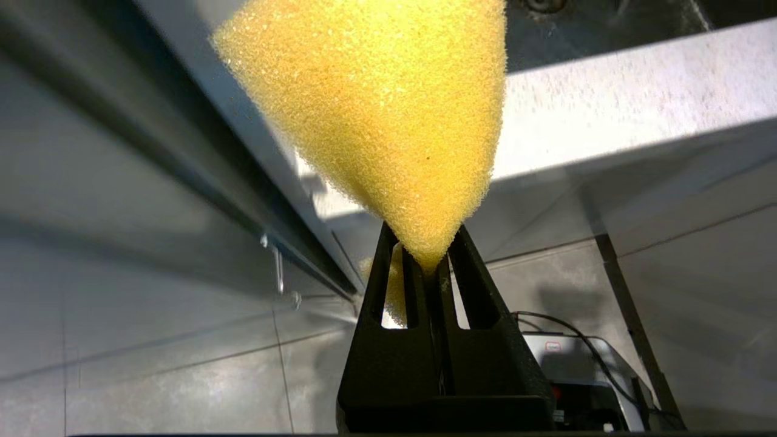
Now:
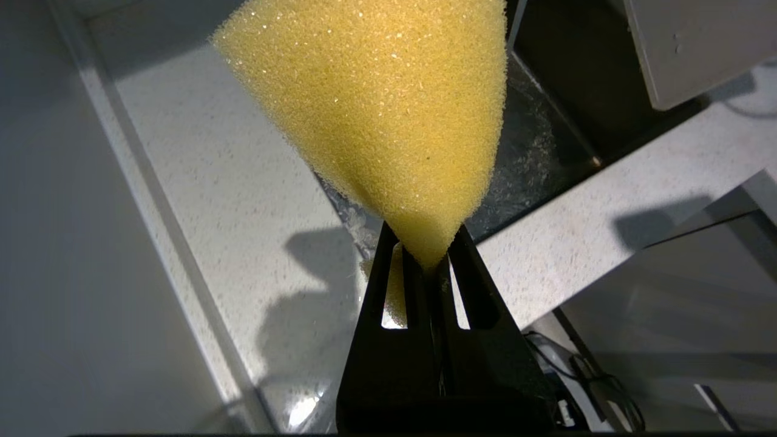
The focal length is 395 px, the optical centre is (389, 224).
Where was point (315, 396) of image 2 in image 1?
hidden
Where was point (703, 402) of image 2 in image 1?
out of view
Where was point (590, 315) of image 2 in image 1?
[671, 292]
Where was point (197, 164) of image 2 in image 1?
out of view
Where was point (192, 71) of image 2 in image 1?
out of view
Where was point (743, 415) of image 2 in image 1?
out of view
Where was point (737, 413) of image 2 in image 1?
out of view
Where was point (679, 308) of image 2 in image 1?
out of view
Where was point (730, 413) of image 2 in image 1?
out of view
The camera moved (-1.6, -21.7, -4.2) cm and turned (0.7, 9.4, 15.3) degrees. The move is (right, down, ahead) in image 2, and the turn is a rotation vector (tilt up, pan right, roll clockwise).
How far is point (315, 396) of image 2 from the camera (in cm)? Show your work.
Same point in image 1: hidden, so can't triangulate
Depth ≈ 37.5 cm
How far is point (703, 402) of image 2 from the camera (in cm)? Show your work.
Same point in image 1: out of view, so can't triangulate
Depth ≈ 79.8 cm
